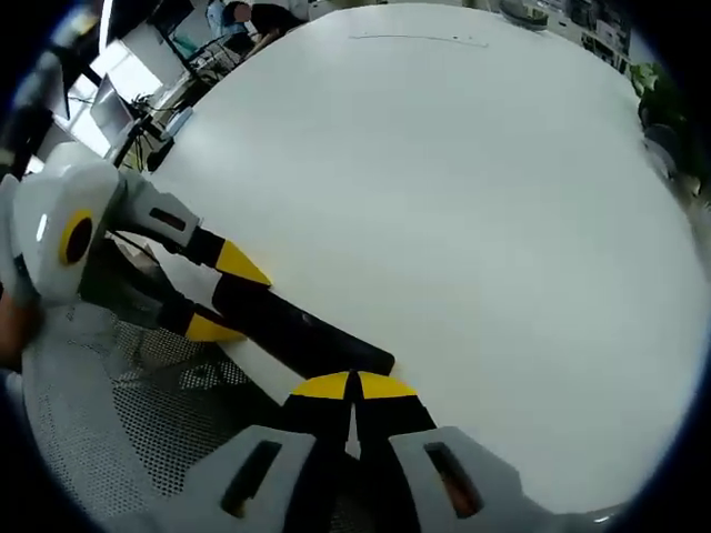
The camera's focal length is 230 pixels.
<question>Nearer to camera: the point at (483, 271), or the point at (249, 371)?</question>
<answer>point at (483, 271)</answer>
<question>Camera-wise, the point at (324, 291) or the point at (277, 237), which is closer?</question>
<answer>point at (324, 291)</answer>
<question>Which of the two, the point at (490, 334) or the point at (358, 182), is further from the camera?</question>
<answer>point at (358, 182)</answer>
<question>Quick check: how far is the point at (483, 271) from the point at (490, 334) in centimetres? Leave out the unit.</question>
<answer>4.1</answer>
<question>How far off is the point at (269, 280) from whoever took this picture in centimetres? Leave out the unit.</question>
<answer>16.7</answer>
